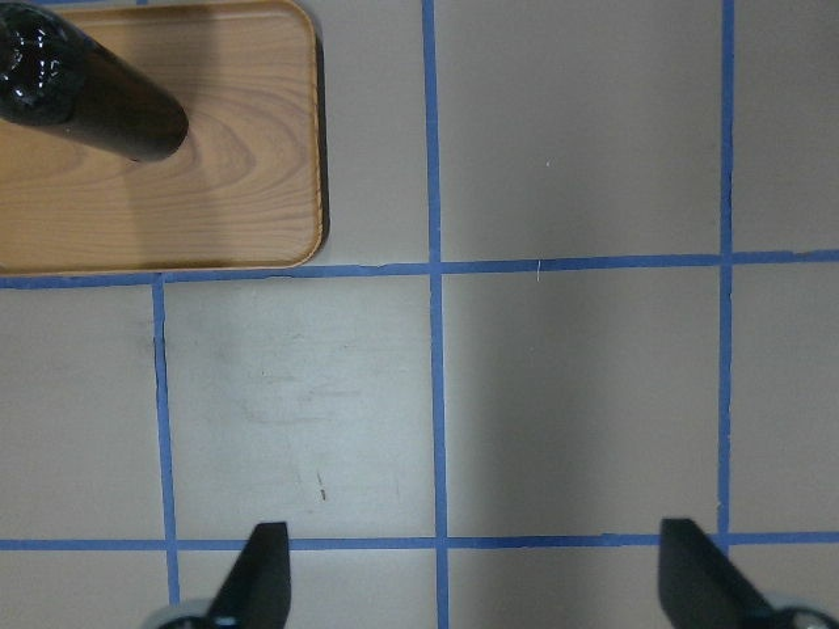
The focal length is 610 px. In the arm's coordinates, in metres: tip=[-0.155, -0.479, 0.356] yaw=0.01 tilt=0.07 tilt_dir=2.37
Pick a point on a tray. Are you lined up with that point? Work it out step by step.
Tray: pixel (224, 195)
Spot straight below the gripper: (459, 360)
Gap right in the image ≈ -0.200 m
Gap up in the image ≈ 0.142 m
Image right, in the arm's axes = (cos(yaw), sin(yaw)) = (cos(0.01), sin(0.01)) = (1.000, 0.010)
Image up, in the arm's axes = (-sin(yaw), cos(yaw)) = (-0.010, 1.000)
Move = gap right · image right + gap up · image up = -0.200 · (1.000, 0.010) + 0.142 · (-0.010, 1.000) = (-0.201, 0.140) m
Target = tip + move = (-0.155, -0.479) + (-0.201, 0.140) = (-0.356, -0.339) m
Length of the move = √((-0.201)² + 0.140²) = 0.245 m
Lined up (within 0.02 m)? 0.245 ≥ 0.02, so no
